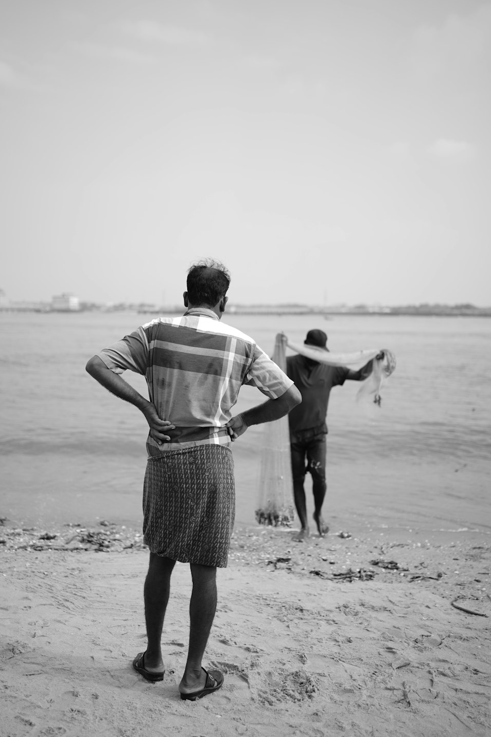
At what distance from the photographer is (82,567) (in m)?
4.45

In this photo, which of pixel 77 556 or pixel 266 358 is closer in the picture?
pixel 266 358

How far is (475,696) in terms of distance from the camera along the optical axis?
9.10 feet

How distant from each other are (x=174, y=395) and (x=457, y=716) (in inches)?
78.3

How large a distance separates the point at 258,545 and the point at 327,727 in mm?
3319

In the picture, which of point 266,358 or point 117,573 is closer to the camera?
point 266,358

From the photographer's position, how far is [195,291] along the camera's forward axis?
263 centimetres

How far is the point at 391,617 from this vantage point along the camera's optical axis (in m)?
3.68

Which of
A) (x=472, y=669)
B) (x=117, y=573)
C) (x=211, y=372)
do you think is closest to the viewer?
(x=211, y=372)

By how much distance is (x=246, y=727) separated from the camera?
8.08ft

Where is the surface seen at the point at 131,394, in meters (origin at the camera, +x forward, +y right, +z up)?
(2.44, -0.50, -0.12)

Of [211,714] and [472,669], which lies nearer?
[211,714]

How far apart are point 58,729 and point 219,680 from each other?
77cm

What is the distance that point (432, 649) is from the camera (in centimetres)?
324

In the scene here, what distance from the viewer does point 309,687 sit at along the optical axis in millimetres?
2786

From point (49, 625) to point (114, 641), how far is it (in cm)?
43

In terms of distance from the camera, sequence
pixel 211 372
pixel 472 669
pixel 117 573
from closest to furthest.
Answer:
pixel 211 372, pixel 472 669, pixel 117 573

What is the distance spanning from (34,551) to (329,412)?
38.6 ft

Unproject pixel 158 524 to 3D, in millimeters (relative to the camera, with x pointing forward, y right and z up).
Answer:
(2555, -396, -712)

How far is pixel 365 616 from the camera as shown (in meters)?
3.68

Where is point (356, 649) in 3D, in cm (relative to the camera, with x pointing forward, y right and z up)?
(321, 64, -161)

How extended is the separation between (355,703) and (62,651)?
5.03ft

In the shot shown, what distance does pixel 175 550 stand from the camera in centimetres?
252
